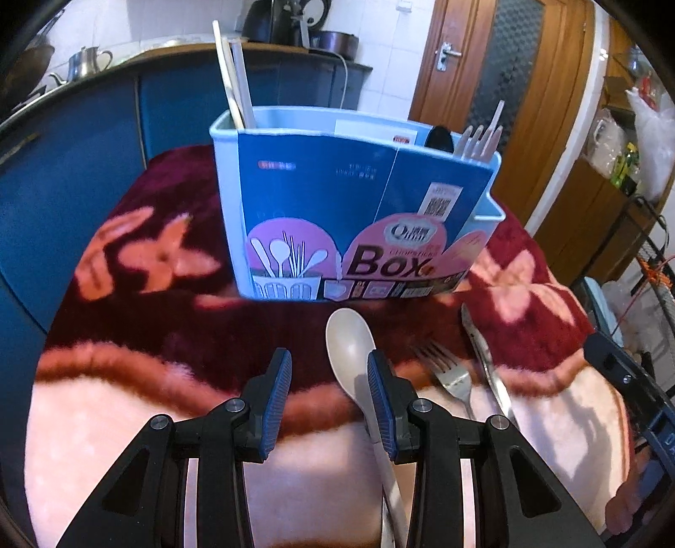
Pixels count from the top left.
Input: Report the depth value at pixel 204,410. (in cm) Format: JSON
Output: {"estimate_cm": 11.6}
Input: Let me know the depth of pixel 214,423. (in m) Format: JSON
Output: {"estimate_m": 0.066}
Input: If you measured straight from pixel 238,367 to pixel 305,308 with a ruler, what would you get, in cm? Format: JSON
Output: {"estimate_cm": 6.0}
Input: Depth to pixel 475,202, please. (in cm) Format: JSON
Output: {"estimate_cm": 12.1}
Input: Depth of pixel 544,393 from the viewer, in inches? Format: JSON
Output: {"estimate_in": 5.7}
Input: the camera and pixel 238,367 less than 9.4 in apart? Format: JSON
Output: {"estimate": true}
